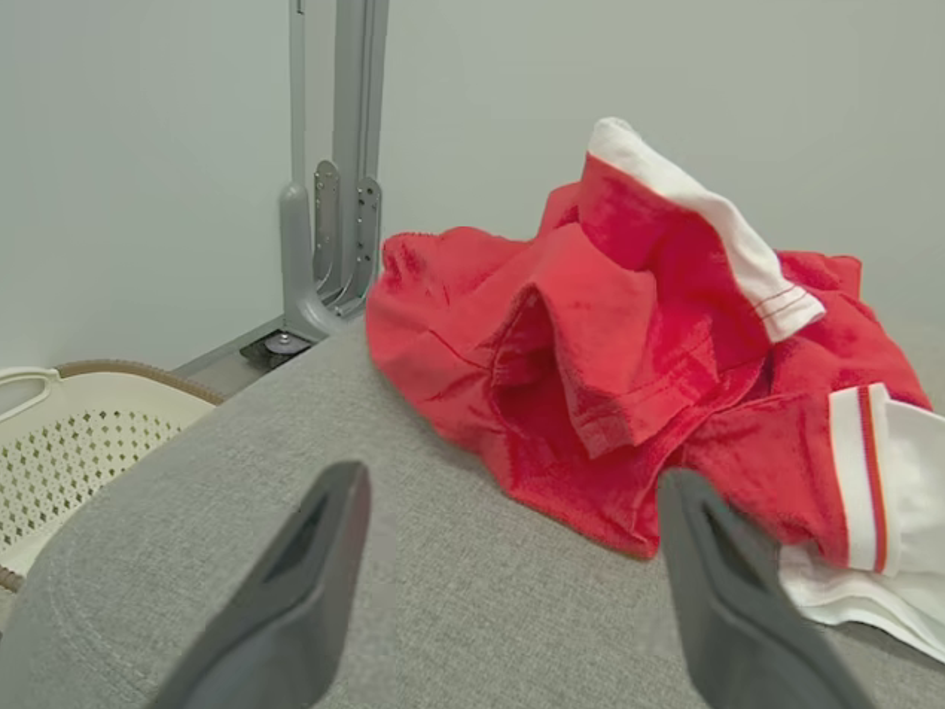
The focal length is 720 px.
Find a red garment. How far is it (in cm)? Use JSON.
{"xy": [600, 352], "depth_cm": 23.8}
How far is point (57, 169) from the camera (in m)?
0.560
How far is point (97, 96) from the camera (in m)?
0.568
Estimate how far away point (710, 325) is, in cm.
28.0
